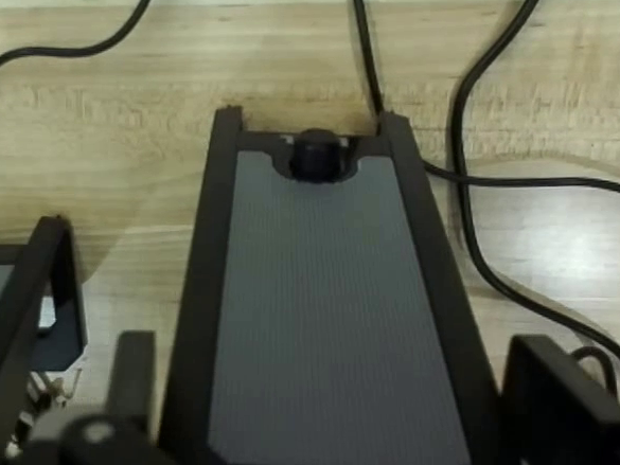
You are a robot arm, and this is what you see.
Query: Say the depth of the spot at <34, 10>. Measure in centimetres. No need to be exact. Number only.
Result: 26
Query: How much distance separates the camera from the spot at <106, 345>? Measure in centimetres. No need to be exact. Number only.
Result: 31
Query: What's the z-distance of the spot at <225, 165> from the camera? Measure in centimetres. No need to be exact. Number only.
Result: 23
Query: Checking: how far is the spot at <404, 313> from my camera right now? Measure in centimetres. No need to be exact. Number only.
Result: 17
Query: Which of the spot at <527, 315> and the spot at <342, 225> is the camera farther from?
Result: spot at <527, 315>
